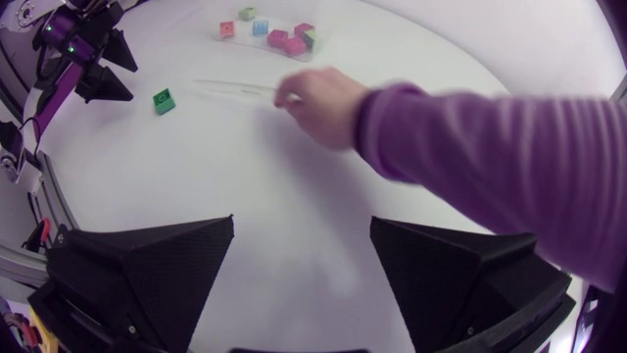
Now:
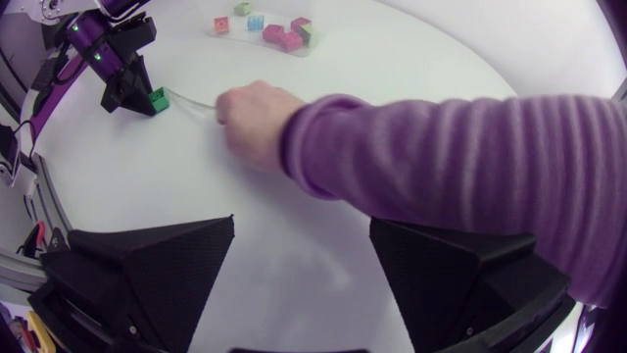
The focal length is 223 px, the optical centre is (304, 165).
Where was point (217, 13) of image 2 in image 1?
[222, 17]
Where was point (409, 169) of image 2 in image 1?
moved
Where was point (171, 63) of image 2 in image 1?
[177, 64]
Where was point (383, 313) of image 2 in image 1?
[382, 308]
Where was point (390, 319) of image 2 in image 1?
[389, 314]
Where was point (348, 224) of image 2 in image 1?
[348, 221]
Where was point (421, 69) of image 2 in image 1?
[420, 74]
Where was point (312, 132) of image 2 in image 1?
moved
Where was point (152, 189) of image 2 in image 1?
[157, 186]
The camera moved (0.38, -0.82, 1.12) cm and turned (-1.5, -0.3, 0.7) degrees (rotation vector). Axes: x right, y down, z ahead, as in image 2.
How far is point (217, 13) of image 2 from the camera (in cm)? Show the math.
Match in image 1: (222, 17)
Lens distortion: too large to triangulate
Depth ≈ 31.7 cm
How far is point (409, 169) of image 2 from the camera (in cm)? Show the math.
Match in image 1: it moved, so can't triangulate
Depth ≈ 11.8 cm
